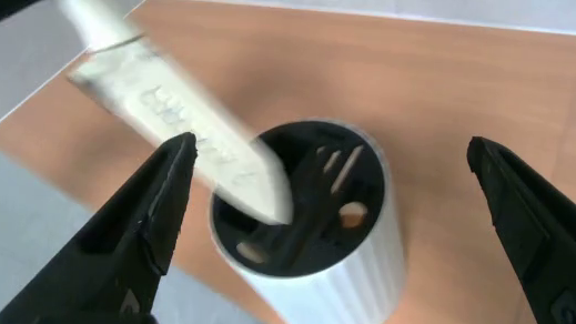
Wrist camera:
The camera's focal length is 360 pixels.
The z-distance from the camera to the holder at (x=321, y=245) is 25.5 cm.
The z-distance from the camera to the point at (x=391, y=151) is 51.9 cm.
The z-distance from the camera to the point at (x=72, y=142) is 79.1 cm.
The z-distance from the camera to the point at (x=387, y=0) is 69.4 cm.
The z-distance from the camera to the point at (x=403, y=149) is 51.5 cm.
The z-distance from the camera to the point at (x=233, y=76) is 75.9 cm.
